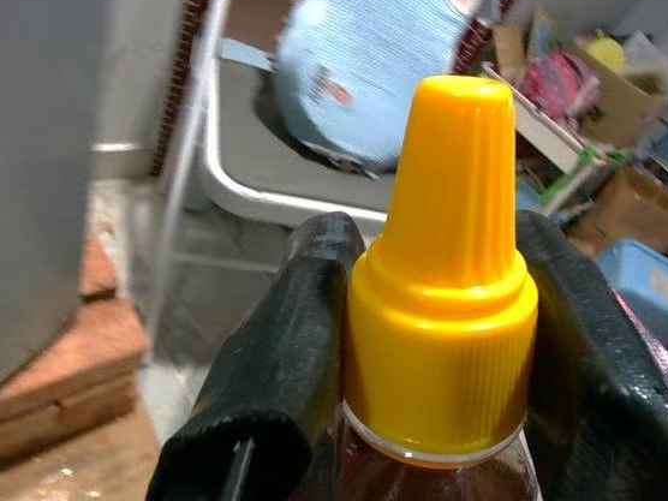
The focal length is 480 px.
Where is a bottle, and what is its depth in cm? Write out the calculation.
Location: (437, 286)
Edges: (349, 288), (535, 288)
Apparent size = 535 - 349 = 186 px
Actual size ≈ 2.7 cm
Distance from the camera = focal length × actual size / apparent size = 480 × 2.7 / 186 = 7.0 cm
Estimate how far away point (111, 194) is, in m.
0.983
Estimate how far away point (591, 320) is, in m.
0.062
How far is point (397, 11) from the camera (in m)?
0.721
